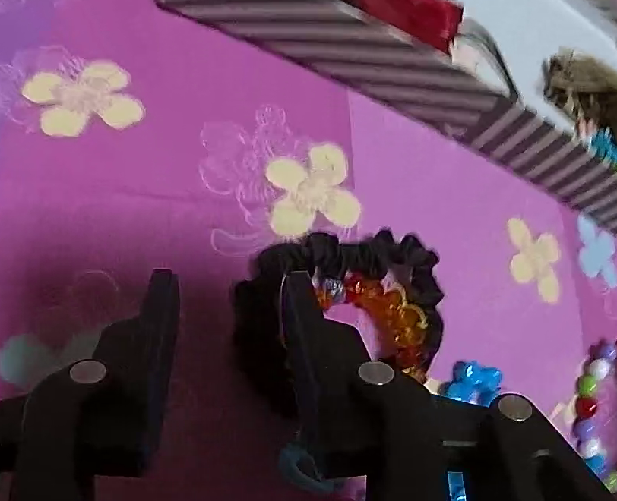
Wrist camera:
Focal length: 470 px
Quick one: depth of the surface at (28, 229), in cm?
12.7 centimetres

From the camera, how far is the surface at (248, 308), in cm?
13.9 centimetres

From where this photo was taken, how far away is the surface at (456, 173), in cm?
19.5 centimetres

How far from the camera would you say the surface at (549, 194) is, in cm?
21.3 centimetres

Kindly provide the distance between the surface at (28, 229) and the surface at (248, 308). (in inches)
2.9 inches

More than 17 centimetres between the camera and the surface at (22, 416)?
no

